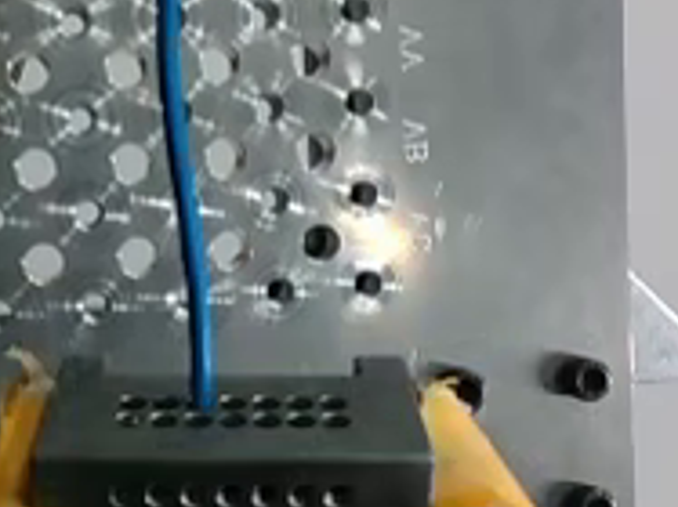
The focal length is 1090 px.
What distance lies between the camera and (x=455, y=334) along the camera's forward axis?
250 millimetres

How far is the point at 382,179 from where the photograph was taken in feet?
0.797

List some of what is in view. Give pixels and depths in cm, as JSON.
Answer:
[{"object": "black connector", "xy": [222, 440], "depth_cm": 10.8}]

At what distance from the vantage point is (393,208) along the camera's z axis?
244 mm

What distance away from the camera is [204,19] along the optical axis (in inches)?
9.04

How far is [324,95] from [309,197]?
0.87 inches

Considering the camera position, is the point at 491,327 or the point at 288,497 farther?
the point at 491,327

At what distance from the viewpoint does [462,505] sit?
0.362 feet

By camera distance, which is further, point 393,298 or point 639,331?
point 639,331

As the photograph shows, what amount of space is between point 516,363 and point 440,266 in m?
0.029

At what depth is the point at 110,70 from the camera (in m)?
0.225

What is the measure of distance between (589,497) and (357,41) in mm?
116

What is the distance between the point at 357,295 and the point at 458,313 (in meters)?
0.024

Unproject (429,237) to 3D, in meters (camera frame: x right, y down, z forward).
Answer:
(0.020, -0.004, 0.247)

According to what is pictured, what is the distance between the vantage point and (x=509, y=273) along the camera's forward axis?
0.828ft

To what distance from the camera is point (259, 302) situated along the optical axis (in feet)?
0.777

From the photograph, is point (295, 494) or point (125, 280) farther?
point (125, 280)

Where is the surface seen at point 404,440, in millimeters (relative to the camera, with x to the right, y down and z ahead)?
(7, 19, 111)
